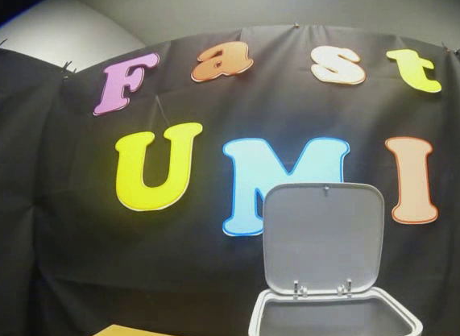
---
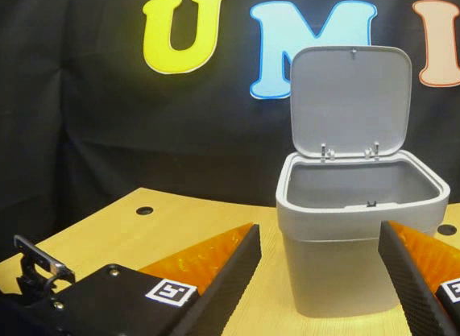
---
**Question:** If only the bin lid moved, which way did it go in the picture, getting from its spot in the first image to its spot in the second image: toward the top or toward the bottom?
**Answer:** Toward the top.

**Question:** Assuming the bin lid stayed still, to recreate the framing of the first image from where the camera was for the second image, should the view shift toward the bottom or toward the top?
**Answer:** Toward the top.

